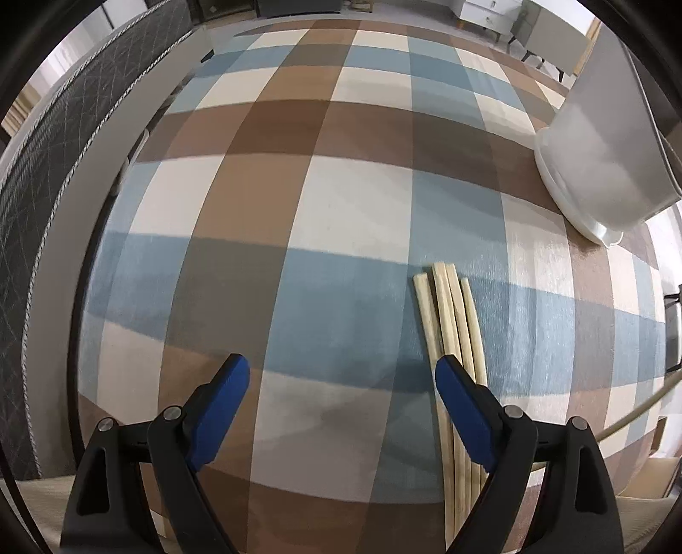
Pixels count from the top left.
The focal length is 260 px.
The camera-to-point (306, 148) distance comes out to 5.9 in.
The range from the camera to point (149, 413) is 4.4 in.
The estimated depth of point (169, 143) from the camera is 6.2 in.
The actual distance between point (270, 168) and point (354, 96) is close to 3.7 in.
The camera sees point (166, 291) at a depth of 5.1 in.
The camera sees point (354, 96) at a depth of 6.4 in.
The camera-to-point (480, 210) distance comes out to 5.5 in.
